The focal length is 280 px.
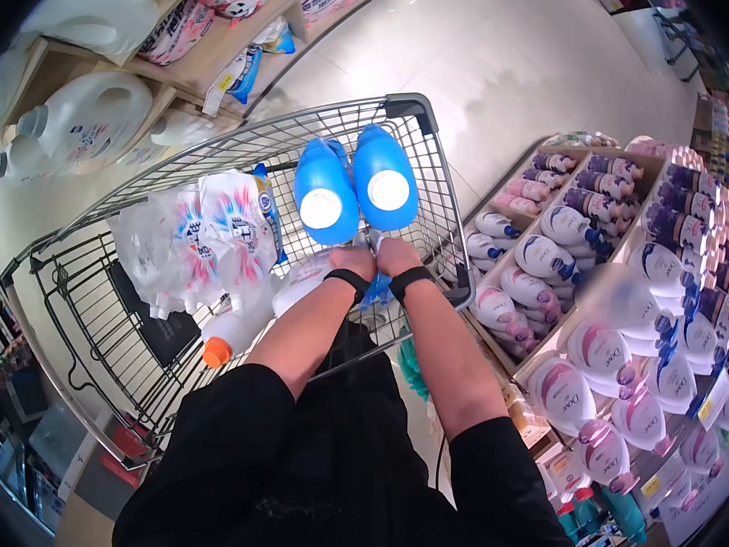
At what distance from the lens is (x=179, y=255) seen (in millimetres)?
476

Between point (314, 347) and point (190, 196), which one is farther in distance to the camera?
point (190, 196)

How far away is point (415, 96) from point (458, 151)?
0.918 meters

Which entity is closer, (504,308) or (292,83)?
(504,308)

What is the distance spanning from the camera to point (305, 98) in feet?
3.275

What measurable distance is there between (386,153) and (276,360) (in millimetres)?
342

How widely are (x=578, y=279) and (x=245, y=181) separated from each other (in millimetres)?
905

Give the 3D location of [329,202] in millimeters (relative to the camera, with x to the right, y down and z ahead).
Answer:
(-49, -101, 389)

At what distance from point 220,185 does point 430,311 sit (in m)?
0.442

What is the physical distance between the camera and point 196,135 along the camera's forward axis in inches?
28.32

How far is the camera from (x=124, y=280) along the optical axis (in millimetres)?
445

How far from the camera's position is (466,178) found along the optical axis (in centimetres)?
115.1

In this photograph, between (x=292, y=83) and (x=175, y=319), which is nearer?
(x=175, y=319)

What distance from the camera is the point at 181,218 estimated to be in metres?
0.477

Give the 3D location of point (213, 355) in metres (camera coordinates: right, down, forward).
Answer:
(-0.293, 0.156, 0.472)

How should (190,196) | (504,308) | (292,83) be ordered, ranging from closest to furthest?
(190,196), (504,308), (292,83)

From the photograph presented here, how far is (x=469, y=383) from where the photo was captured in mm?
269

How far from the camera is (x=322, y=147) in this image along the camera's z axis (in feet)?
1.453

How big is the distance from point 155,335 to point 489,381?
64.6 centimetres

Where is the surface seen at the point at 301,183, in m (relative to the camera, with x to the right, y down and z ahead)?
(-0.104, -0.149, 0.436)

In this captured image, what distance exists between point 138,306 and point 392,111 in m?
0.627

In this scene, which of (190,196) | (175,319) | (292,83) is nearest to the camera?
(190,196)

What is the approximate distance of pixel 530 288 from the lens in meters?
0.693
